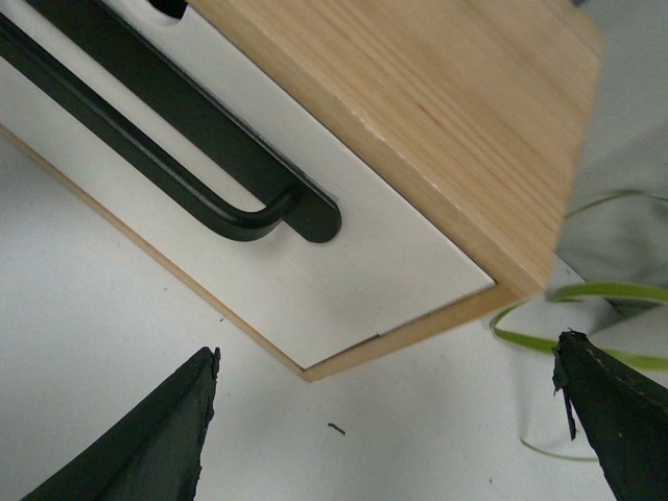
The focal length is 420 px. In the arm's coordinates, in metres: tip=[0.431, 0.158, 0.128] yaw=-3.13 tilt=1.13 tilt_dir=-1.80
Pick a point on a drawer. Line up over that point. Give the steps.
Drawer: at (386, 261)
Where the gripper would land: (188, 444)
Gap right in the image ≈ 0.036 m
Gap up in the image ≈ 0.055 m
Image right, in the arm's axes = (cos(yaw), sin(yaw)) = (cos(-3.13), sin(-3.13)) = (-1.000, -0.012)
Image up, in the arm's axes = (-sin(yaw), cos(yaw)) = (0.012, -1.000)
Move = gap right × image right + gap up × image up = 0.036 × (-1.000, -0.012) + 0.055 × (0.012, -1.000) = (-0.035, -0.055) m
Target = tip + move = (0.431, 0.158) + (-0.035, -0.055) = (0.396, 0.103) m
Length of the move = √((-0.035)² + (-0.055)²) = 0.065 m
Lined up before moving (within 0.02 m)? 0.065 ≥ 0.02, so no
